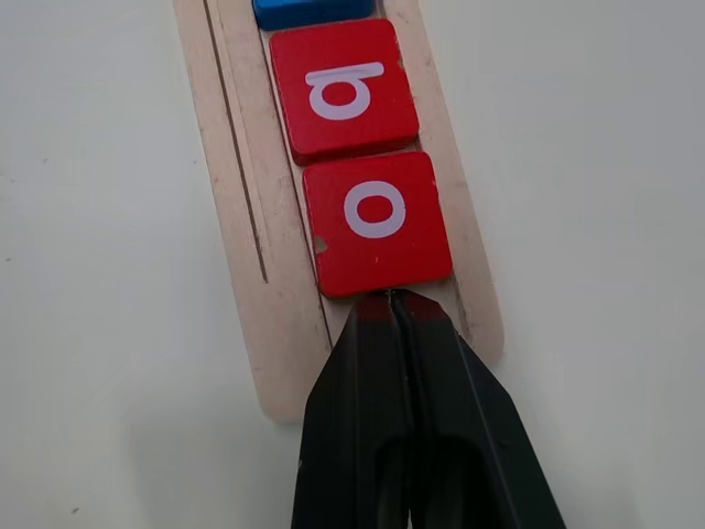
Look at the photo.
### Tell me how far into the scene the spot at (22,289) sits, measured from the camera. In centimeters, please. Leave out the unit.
10.2

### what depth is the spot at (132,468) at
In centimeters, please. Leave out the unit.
10.0

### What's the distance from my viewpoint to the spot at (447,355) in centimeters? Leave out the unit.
7.0

